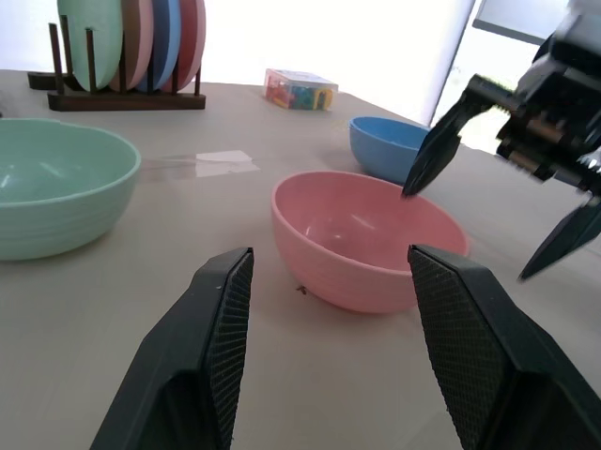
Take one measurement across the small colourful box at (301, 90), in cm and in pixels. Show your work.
Physical size ~ 13.3 cm
Endpoints: (266, 87), (333, 93)
Size in the image = sqrt((333 - 266)**2 + (93 - 87)**2) = 67 px
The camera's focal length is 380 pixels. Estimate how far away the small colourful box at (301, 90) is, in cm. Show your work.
Distance from the camera = focal length * physical size / size in the image = 380 * 13.3 / 67 = 75.4 cm
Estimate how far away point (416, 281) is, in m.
0.100
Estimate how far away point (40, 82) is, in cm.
53.5
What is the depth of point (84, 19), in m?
0.465
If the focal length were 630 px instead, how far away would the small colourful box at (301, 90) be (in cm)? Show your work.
Distance from the camera = focal length * physical size / size in the image = 630 * 13.3 / 67 = 125.1 cm
